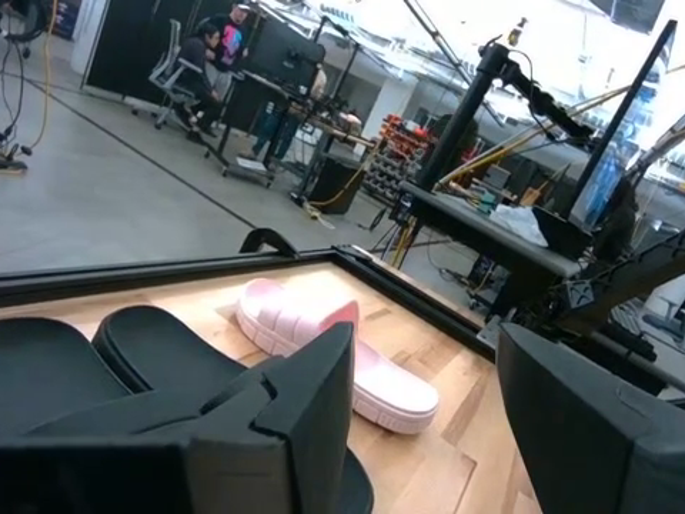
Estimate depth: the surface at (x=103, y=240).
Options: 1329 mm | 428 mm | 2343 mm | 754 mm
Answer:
2343 mm
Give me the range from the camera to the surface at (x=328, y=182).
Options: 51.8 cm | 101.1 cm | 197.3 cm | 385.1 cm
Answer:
385.1 cm
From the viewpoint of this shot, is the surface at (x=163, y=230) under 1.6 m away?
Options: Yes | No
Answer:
No
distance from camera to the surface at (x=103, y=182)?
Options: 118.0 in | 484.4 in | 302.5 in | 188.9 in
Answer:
118.0 in
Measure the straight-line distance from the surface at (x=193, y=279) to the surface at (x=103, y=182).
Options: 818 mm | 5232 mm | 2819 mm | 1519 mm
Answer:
2819 mm
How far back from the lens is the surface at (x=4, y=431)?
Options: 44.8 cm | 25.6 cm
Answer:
25.6 cm
